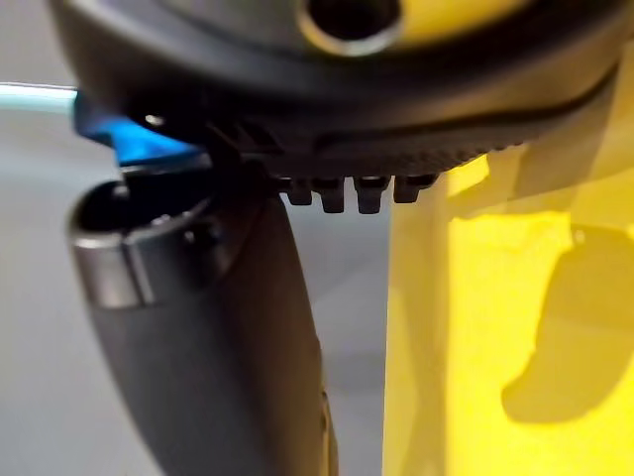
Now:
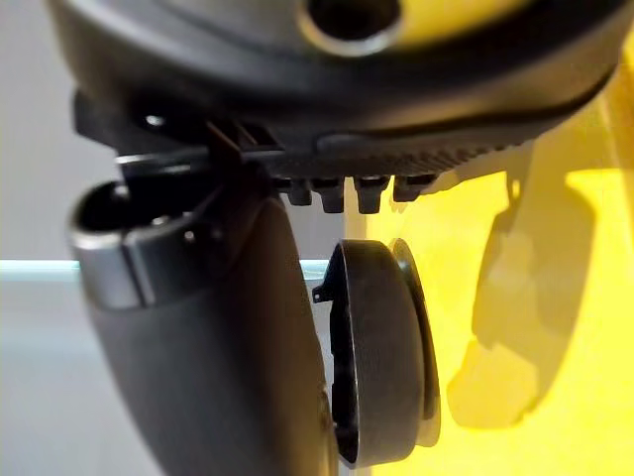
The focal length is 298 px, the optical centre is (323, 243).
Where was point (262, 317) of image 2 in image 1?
on the gripper
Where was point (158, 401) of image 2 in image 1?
on the gripper
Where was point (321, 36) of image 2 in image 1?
moved
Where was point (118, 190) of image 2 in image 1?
on the gripper
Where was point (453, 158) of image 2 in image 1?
on the gripper
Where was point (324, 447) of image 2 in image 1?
on the gripper
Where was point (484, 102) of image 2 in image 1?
on the gripper
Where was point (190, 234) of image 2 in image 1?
on the gripper
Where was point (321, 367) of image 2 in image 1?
on the gripper
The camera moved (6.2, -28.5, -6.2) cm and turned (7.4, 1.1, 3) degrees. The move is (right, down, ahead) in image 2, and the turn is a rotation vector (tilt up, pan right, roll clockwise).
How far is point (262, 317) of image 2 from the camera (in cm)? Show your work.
Same point in image 1: it moves with the camera, so can't triangulate
Depth by eye ≈ 5.2 cm
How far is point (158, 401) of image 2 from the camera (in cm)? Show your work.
Same point in image 1: it moves with the camera, so can't triangulate
Depth by eye ≈ 4.4 cm
